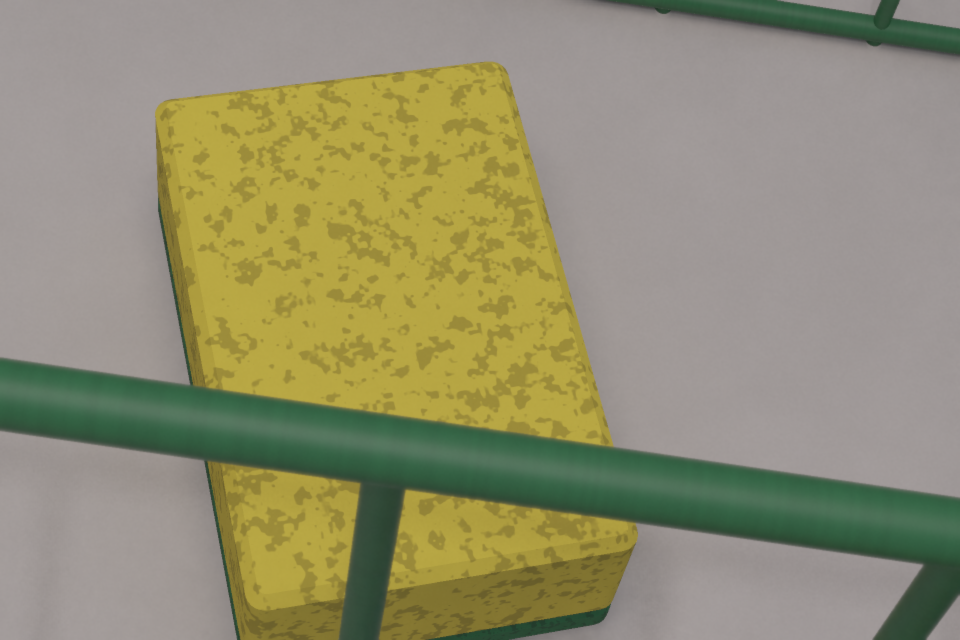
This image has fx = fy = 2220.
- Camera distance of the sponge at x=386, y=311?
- 381 mm
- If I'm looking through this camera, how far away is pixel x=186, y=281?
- 382 mm
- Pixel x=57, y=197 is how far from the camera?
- 427 mm
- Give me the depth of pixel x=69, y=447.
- 400 mm
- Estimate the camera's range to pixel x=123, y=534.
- 393 mm
